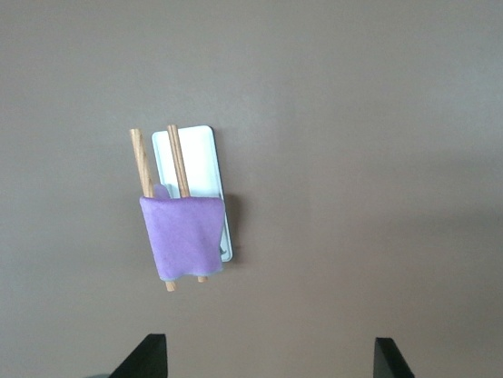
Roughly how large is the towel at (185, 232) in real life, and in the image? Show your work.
Physical size ~ 11.7 cm
Endpoints: (181, 198), (192, 275)
Size in pixels = sqrt((192 - 181)**2 + (275 - 198)**2) = 78 px
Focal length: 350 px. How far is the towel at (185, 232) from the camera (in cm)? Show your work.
Distance from the camera = focal length * physical size / size in pixels = 350 * 11.7 / 78 = 52.5 cm
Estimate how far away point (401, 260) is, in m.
0.611
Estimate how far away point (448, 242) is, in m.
0.595
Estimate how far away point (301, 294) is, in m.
0.644
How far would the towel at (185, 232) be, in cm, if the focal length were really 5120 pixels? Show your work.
Distance from the camera = focal length * physical size / size in pixels = 5120 * 11.7 / 78 = 768.0 cm
